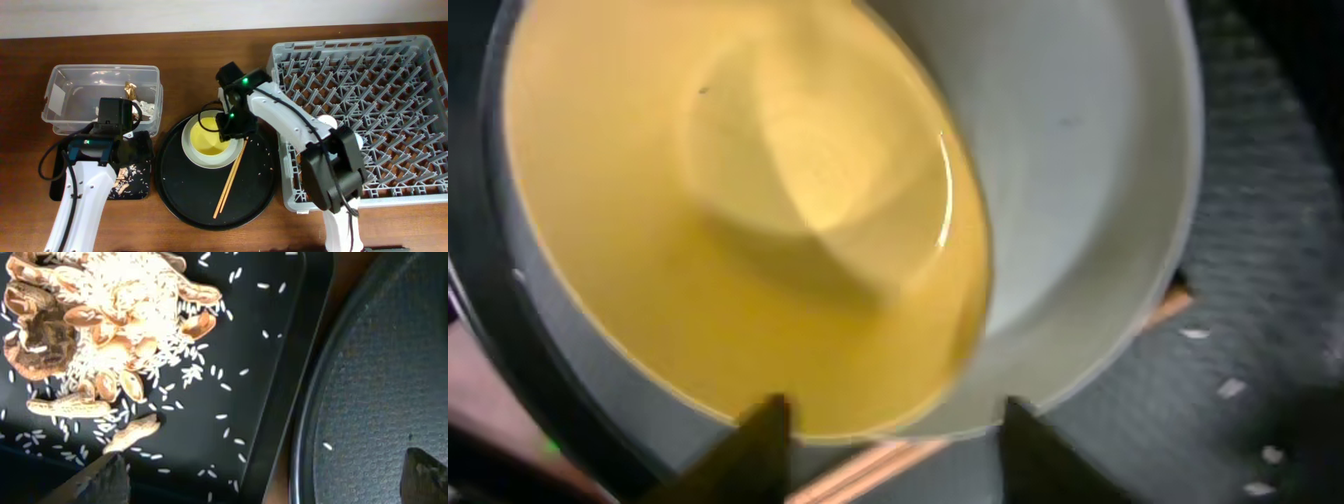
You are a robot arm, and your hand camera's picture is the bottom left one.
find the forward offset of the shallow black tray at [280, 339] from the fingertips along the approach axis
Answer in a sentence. Along the gripper's pointing direction, the shallow black tray at [280, 339] lies ahead of the fingertips by 5.4 in.
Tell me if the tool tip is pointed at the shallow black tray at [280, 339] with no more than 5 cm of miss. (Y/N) Y.
